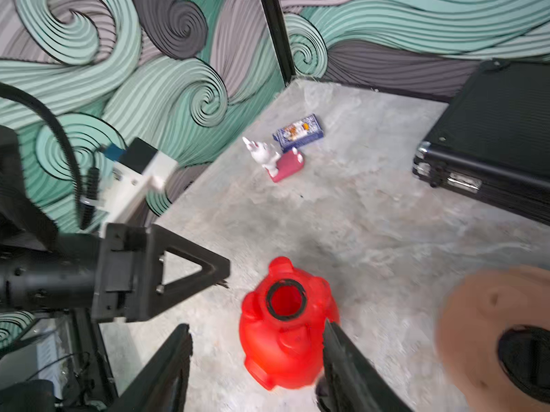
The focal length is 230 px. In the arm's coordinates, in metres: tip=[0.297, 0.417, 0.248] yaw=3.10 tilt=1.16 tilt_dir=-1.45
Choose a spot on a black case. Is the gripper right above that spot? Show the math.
Black case: pixel (496, 152)
Going straight down, the gripper lands at: (313, 372)
Offset right in the image: about 0.251 m
Offset up in the image: about 0.203 m
Image right, in the arm's axes = (cos(yaw), sin(yaw)) = (cos(3.10), sin(3.10)) = (-0.999, 0.042)
Image up, in the arm's axes = (-sin(yaw), cos(yaw)) = (-0.042, -0.999)
Move = offset right * image right + offset up * image up = 0.251 * (-0.999, 0.042) + 0.203 * (-0.042, -0.999) = (-0.259, -0.192) m
Target = tip + move = (0.297, 0.417) + (-0.259, -0.192) = (0.038, 0.225) m
Length of the move = sqrt((-0.259)^2 + (-0.192)^2) = 0.322 m
Lined up (within 0.02 m)? 0.322 >= 0.02, so no
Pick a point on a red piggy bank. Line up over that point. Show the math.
Red piggy bank: pixel (287, 308)
Going straight down, the gripper lands at: (313, 372)
Offset right in the image: about -0.016 m
Offset up in the image: about 0.052 m
Image right, in the arm's axes = (cos(yaw), sin(yaw)) = (cos(3.10), sin(3.10)) = (-0.999, 0.042)
Image up, in the arm's axes = (-sin(yaw), cos(yaw)) = (-0.042, -0.999)
Move = offset right * image right + offset up * image up = -0.016 * (-0.999, 0.042) + 0.052 * (-0.042, -0.999) = (0.014, -0.053) m
Target = tip + move = (0.297, 0.417) + (0.014, -0.053) = (0.311, 0.364) m
Length of the move = sqrt(0.014^2 + (-0.053)^2) = 0.055 m
Lined up to begin with (within 0.02 m)? 0.055 >= 0.02, so no
